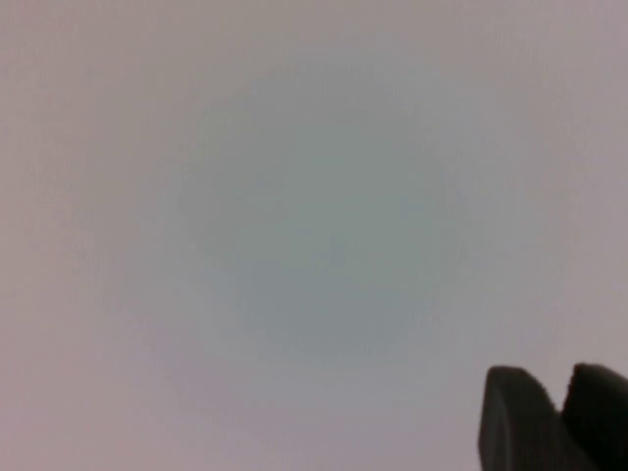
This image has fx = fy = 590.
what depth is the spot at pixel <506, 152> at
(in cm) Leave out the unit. 44.1
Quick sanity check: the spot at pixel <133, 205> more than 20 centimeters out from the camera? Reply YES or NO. YES
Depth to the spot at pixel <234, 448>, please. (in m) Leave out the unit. 0.461
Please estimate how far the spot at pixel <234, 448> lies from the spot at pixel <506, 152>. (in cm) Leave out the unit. 30.6
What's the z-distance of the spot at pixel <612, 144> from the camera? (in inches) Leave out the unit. 17.5
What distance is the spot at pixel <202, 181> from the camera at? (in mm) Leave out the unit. 431
